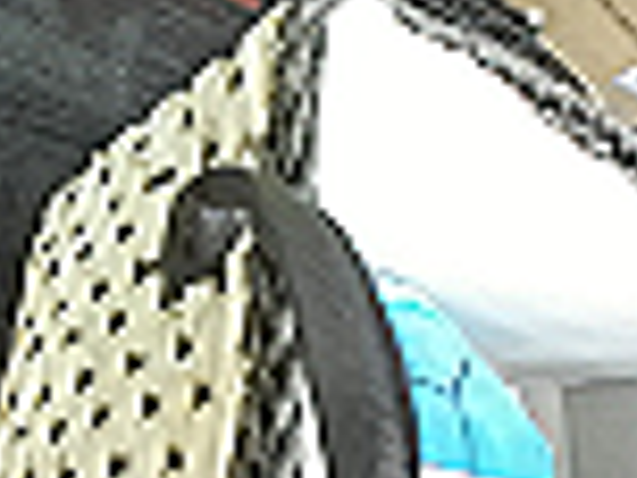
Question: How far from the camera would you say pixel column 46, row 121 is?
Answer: I'd estimate 23.5 in.

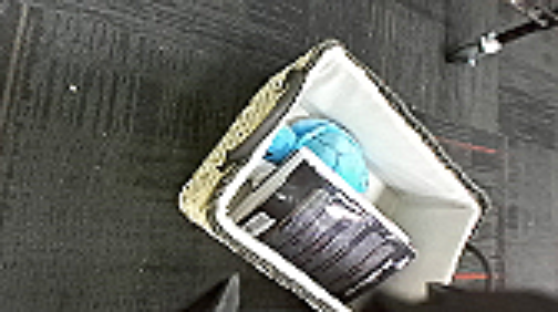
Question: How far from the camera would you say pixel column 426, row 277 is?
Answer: I'd estimate 18.5 in.

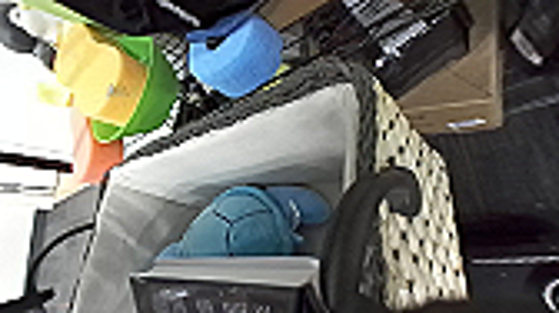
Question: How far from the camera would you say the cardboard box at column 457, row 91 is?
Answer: I'd estimate 17.0 in.

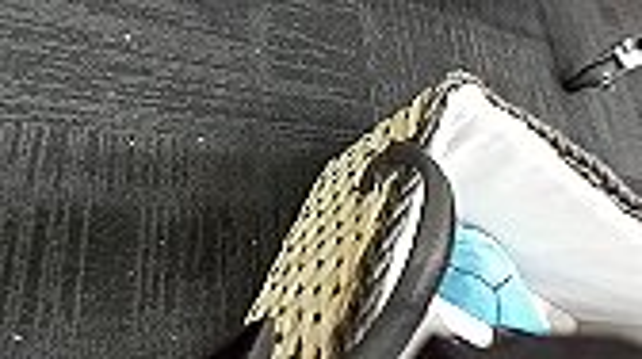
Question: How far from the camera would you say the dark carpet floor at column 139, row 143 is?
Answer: I'd estimate 11.7 in.

